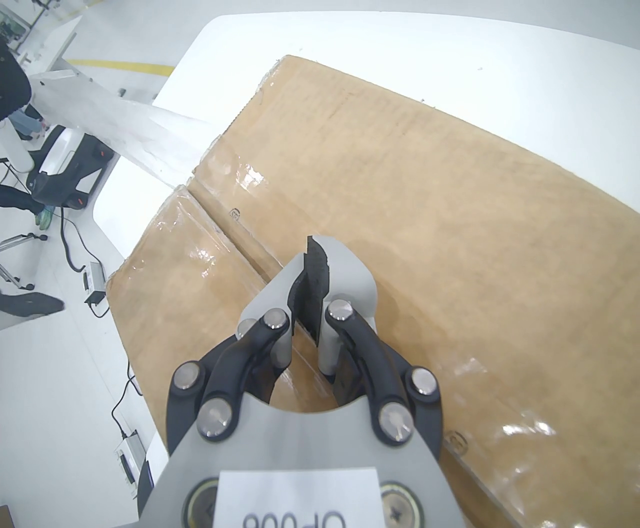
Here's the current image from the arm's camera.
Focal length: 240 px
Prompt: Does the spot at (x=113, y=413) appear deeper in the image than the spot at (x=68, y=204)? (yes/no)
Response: no

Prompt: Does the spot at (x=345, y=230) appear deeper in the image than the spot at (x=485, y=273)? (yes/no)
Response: yes

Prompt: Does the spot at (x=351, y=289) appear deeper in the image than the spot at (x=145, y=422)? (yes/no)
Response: no

